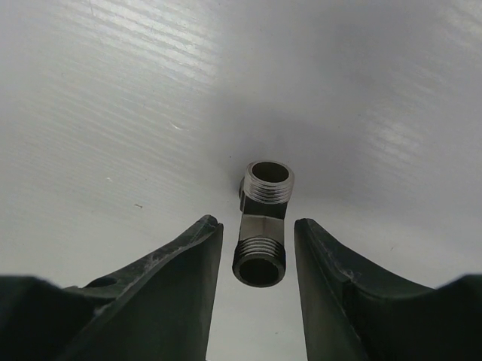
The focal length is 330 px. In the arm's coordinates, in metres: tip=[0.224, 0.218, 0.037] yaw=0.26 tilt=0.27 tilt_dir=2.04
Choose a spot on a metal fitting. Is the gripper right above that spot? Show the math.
Metal fitting: at (268, 180)
Spot straight below the gripper: (257, 218)
Error right in the image ≈ 0.004 m
Error up in the image ≈ 0.021 m
Image right, in the arm's axes = (cos(yaw), sin(yaw)) = (cos(0.26), sin(0.26)) = (0.966, 0.257)
Image up, in the arm's axes = (-sin(yaw), cos(yaw)) = (-0.257, 0.966)
Move = error right · image right + error up · image up = 0.004 · (0.966, 0.257) + 0.021 · (-0.257, 0.966) = (-0.002, 0.021) m
New position = tip + move = (0.224, 0.218) + (-0.002, 0.021) = (0.222, 0.239) m
Length of the move = √((-0.002)² + 0.021²) = 0.021 m
Lined up (within 0.02 m)? 0.021 ≥ 0.02, so no
